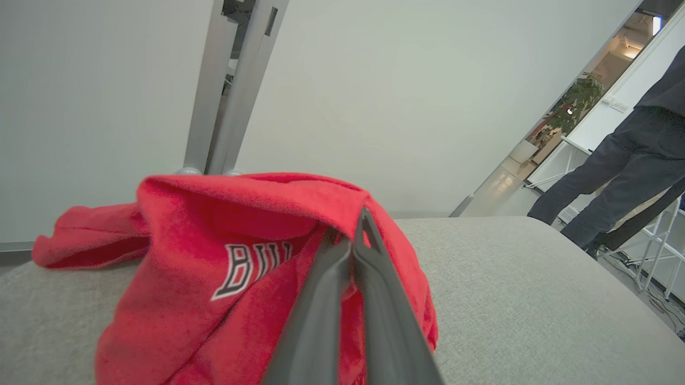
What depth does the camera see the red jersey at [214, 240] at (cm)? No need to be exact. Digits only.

11

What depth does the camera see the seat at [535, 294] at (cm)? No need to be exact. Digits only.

32

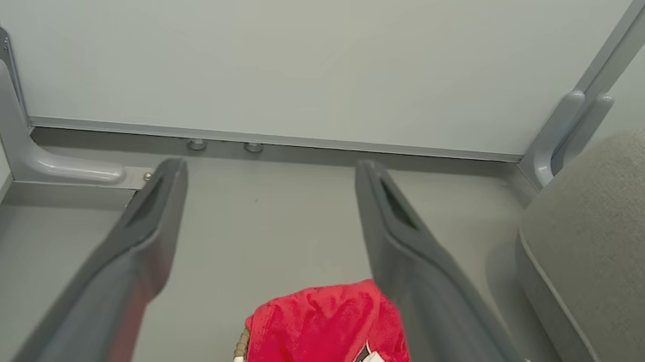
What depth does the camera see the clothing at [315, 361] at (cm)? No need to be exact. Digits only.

43

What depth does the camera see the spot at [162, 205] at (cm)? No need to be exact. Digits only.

8

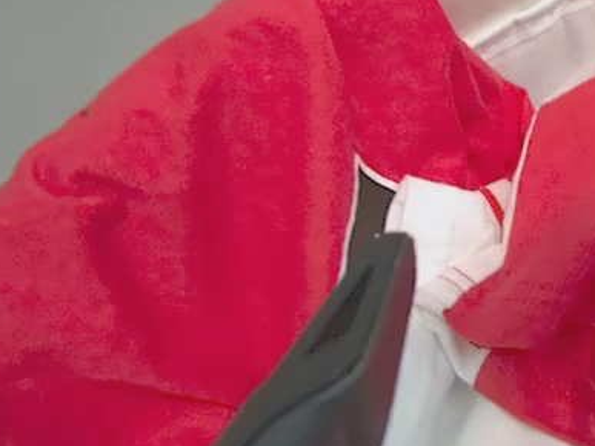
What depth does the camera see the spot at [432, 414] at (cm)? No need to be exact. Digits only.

20

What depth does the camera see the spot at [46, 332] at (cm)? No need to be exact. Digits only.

20

